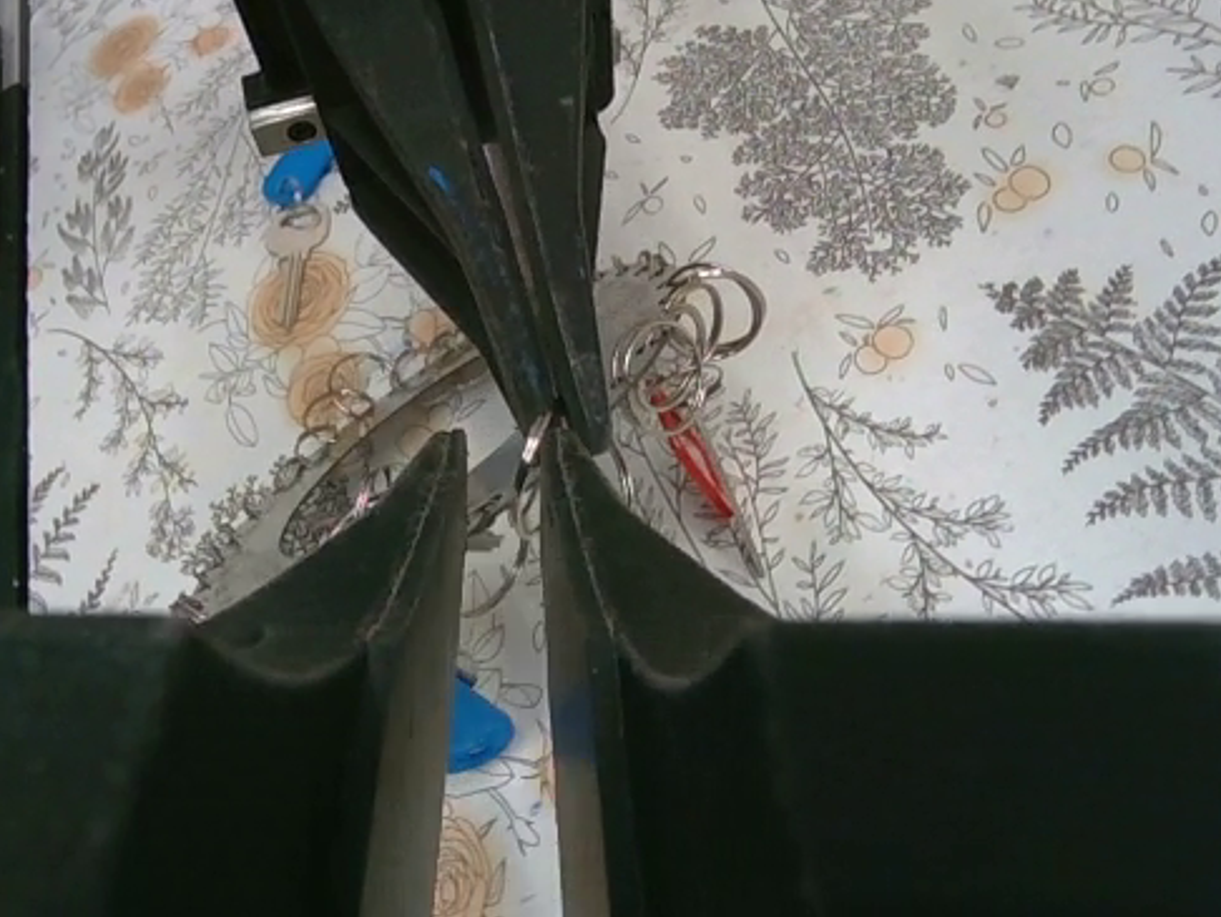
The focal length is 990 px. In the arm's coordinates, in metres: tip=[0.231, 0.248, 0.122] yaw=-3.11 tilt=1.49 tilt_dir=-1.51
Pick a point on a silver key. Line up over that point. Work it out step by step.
Silver key: pixel (300, 227)
Where the gripper would land: (668, 659)
Offset right in the picture ≈ -0.120 m
Offset up in the picture ≈ 0.166 m
Picture right, in the arm's axes = (cos(yaw), sin(yaw)) = (cos(-3.11), sin(-3.11)) = (-1.000, -0.032)
Picture up, in the arm's axes = (-sin(yaw), cos(yaw)) = (0.032, -1.000)
Move = offset right × picture right + offset up × picture up = -0.120 × (-1.000, -0.032) + 0.166 × (0.032, -1.000) = (0.125, -0.162) m
Target = tip + move = (0.231, 0.248) + (0.125, -0.162) = (0.356, 0.086) m
Length of the move = √(0.125² + (-0.162)²) = 0.205 m
Lined up before moving (within 0.02 m)? 0.205 ≥ 0.02, so no
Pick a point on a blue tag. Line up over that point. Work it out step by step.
Blue tag: pixel (300, 172)
Where the gripper would land: (668, 659)
Offset right in the picture ≈ -0.120 m
Offset up in the picture ≈ 0.189 m
Picture right, in the arm's axes = (cos(yaw), sin(yaw)) = (cos(-3.11), sin(-3.11)) = (-1.000, -0.032)
Picture up, in the arm's axes = (-sin(yaw), cos(yaw)) = (0.032, -1.000)
Move = offset right × picture right + offset up × picture up = -0.120 × (-1.000, -0.032) + 0.189 × (0.032, -1.000) = (0.126, -0.185) m
Target = tip + move = (0.231, 0.248) + (0.126, -0.185) = (0.357, 0.063) m
Length of the move = √(0.126² + (-0.185)²) = 0.224 m
Lined up before moving (within 0.02 m)? 0.224 ≥ 0.02, so no
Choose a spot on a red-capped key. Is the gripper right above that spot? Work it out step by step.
Red-capped key: pixel (687, 440)
Where the gripper would land: (668, 659)
Offset right in the picture ≈ 0.011 m
Offset up in the picture ≈ 0.055 m
Picture right, in the arm's axes = (cos(yaw), sin(yaw)) = (cos(-3.11), sin(-3.11)) = (-1.000, -0.032)
Picture up, in the arm's axes = (-sin(yaw), cos(yaw)) = (0.032, -1.000)
Move = offset right × picture right + offset up × picture up = 0.011 × (-1.000, -0.032) + 0.055 × (0.032, -1.000) = (-0.009, -0.055) m
Target = tip + move = (0.231, 0.248) + (-0.009, -0.055) = (0.222, 0.193) m
Length of the move = √((-0.009)² + (-0.055)²) = 0.056 m
Lined up (within 0.02 m)? 0.056 ≥ 0.02, so no
